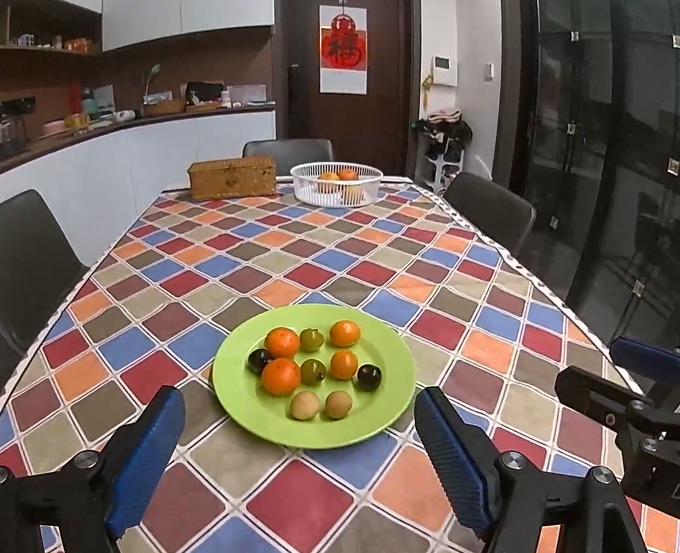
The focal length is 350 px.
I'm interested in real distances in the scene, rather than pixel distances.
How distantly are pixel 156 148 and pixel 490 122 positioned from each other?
6.437 ft

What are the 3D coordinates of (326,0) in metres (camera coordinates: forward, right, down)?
(1.838, -0.022, -1.908)

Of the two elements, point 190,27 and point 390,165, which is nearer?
point 190,27

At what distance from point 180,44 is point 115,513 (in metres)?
2.314

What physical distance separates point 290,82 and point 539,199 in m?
1.730

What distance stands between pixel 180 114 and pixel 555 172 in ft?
6.744

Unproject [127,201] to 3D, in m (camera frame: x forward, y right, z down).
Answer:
(1.684, -1.198, -0.450)

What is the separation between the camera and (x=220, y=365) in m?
0.348

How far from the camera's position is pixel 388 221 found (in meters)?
0.821

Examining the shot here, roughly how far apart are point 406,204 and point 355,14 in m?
1.892

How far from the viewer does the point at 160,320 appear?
0.439 metres

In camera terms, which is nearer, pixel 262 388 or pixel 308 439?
pixel 308 439

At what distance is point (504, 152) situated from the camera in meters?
1.753

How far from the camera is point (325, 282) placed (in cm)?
55.0

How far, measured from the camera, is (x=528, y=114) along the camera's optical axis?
63.14 inches

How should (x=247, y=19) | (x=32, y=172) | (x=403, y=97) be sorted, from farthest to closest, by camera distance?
(x=403, y=97) > (x=247, y=19) > (x=32, y=172)

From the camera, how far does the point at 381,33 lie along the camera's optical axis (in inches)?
79.36

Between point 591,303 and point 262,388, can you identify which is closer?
point 262,388

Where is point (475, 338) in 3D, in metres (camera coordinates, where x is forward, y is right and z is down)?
(0.446, 0.188, 0.082)

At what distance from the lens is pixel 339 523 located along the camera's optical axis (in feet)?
0.734

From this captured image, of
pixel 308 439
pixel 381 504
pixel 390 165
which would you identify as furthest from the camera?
pixel 390 165

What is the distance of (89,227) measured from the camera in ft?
4.086

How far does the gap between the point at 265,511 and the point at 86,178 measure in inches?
62.34
